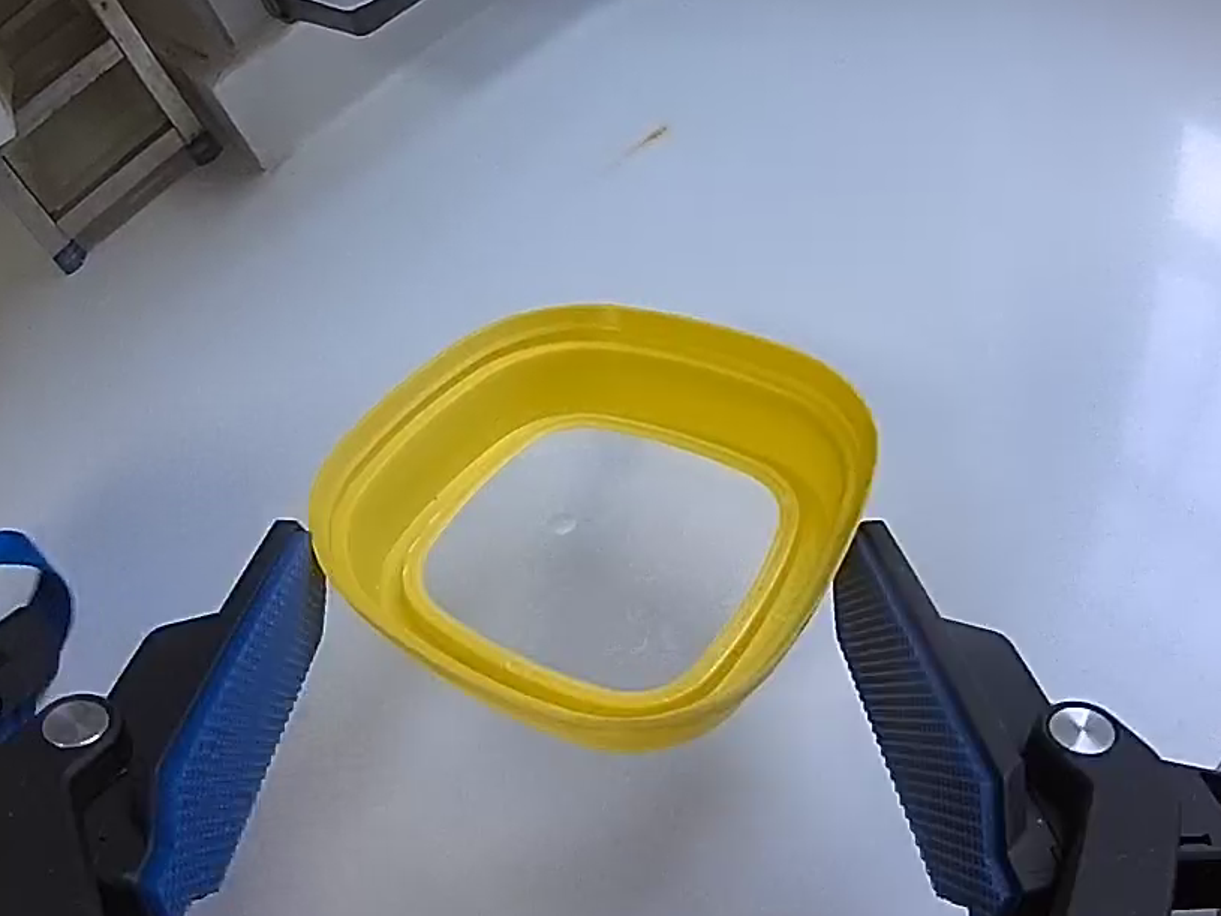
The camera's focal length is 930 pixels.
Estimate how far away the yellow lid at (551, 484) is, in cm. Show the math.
True span: about 7.1 cm
Opposite edges: (380, 404), (814, 607)
Span in the image = sqrt((814 - 380)^2 + (607 - 404)^2) = 479 px
Distance from the camera = focal length * true span / span in the image = 930 * 7.1 / 479 = 13.8 cm
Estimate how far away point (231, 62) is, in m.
0.300
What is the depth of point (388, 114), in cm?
31.7
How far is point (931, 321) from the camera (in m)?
0.184
